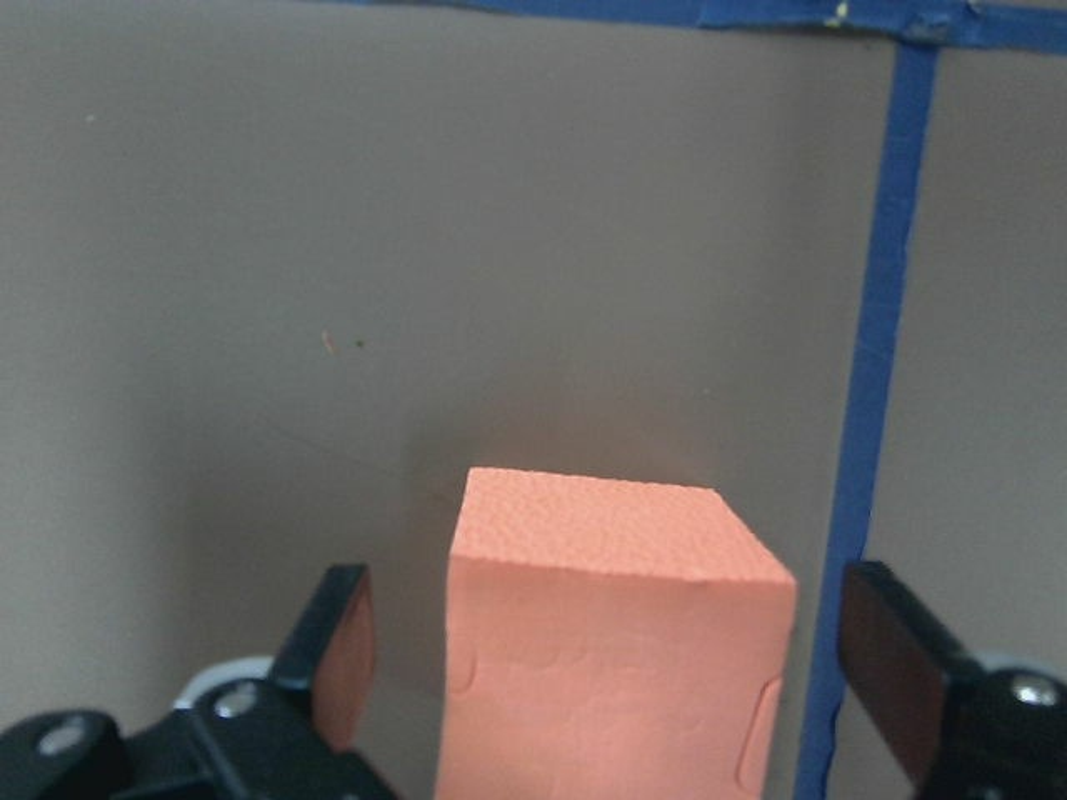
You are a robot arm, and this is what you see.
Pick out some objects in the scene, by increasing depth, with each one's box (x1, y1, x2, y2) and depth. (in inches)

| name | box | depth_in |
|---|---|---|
| orange foam block | [437, 468, 795, 800] | 5.2 |
| blue tape | [794, 43, 939, 800] | 7.0 |

